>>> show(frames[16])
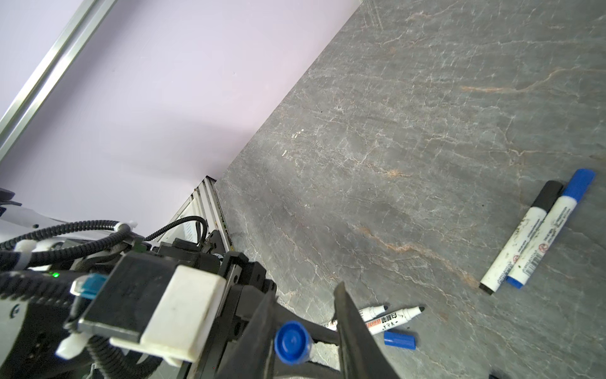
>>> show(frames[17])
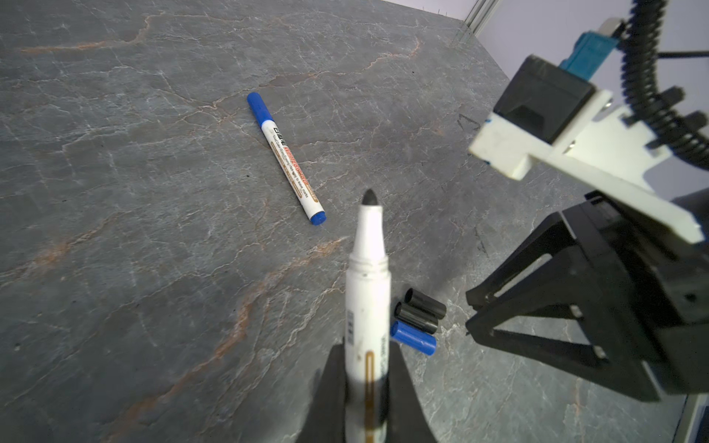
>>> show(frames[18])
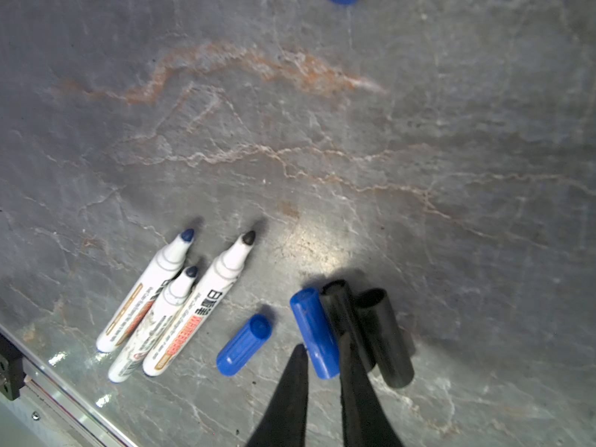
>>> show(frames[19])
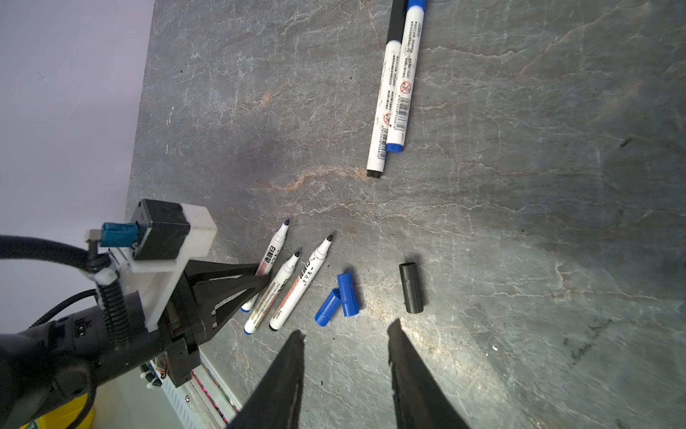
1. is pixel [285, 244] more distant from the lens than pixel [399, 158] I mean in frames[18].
yes
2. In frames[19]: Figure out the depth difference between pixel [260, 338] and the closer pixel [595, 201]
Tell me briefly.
The camera's distance to pixel [260, 338] is greater than its distance to pixel [595, 201] by 0.152 m.
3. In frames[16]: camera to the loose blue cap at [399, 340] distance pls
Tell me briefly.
The distance between the lens and the loose blue cap at [399, 340] is 0.252 m.
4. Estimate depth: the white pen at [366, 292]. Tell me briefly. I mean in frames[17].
The camera is separated from the white pen at [366, 292] by 0.069 m.
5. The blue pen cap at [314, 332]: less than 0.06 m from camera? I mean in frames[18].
no
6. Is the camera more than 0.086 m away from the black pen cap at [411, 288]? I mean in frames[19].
yes
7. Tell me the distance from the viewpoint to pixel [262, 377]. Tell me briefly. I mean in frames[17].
Relative to the camera, pixel [262, 377] sits at a depth of 0.157 m.
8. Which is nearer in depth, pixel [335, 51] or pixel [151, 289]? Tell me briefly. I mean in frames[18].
Of the two, pixel [335, 51] and pixel [151, 289], the one nearest the camera is pixel [335, 51].
